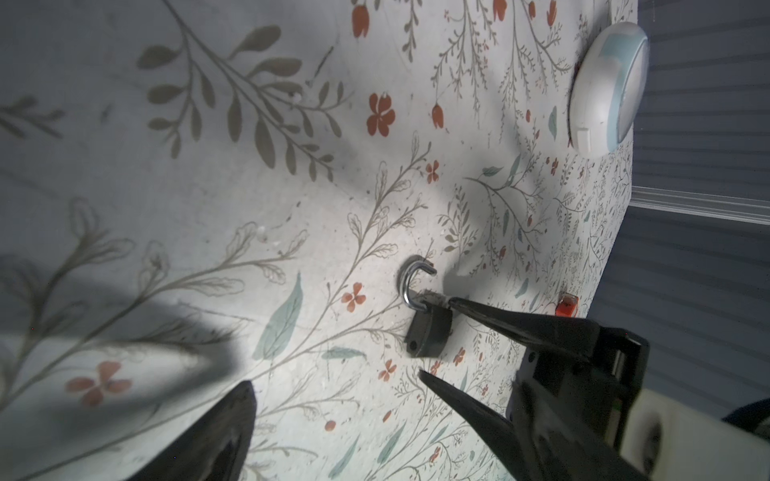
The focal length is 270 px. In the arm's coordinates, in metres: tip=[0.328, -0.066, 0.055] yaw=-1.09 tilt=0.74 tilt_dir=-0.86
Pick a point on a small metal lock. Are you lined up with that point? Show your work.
Small metal lock: pixel (431, 323)
Where the gripper would land if lowered vertically: (319, 336)
Offset right in the picture: about 0.068 m
Offset up in the picture: about -0.019 m (measured in the arm's xy plane; from this camera angle, the point appears above the landing spot)
Picture right, in the arm's axes = (cos(yaw), sin(yaw)) = (cos(-1.09), sin(-1.09)) = (0.462, -0.887)
Picture up, in the arm's axes = (-sin(yaw), cos(yaw)) = (0.887, 0.462)
Move = offset right * picture right + offset up * picture up = 0.068 * (0.462, -0.887) + (-0.019) * (0.887, 0.462) = (0.015, -0.069) m
Goal = tip + move = (0.328, -0.066) + (0.015, -0.069) = (0.343, -0.135) m
Length of the move = sqrt(0.015^2 + (-0.069)^2) = 0.071 m
Lined up (within 0.02 m)? 0.071 >= 0.02, so no
